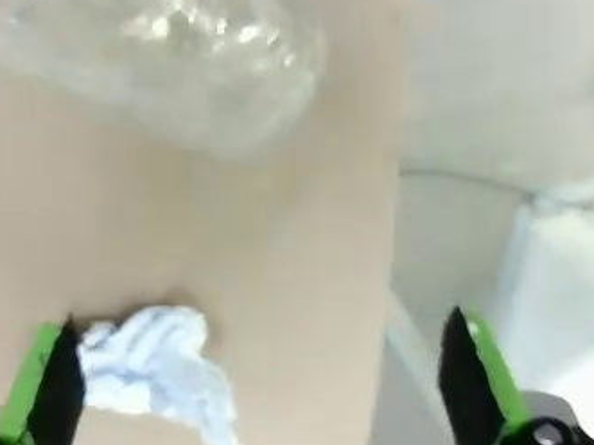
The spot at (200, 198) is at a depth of 0.244 m.
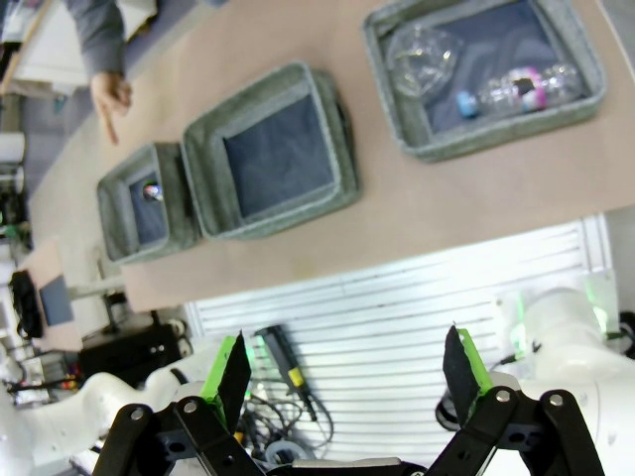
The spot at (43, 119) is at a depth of 3.455 m.
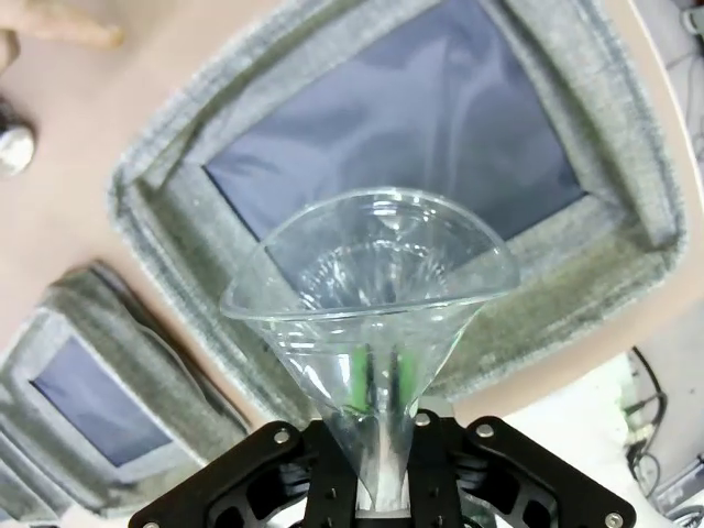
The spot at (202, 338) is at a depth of 0.233 m.
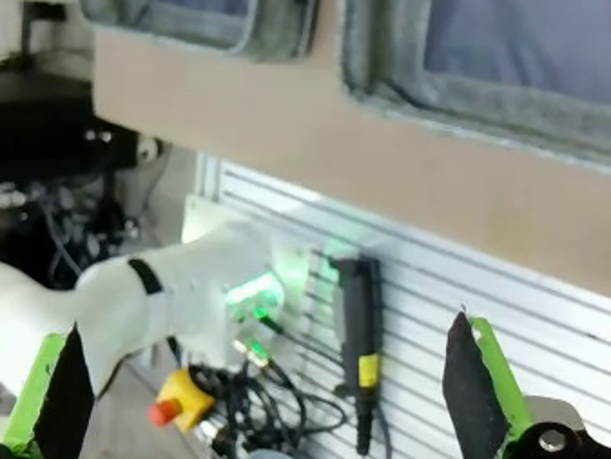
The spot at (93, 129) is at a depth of 1.973 m.
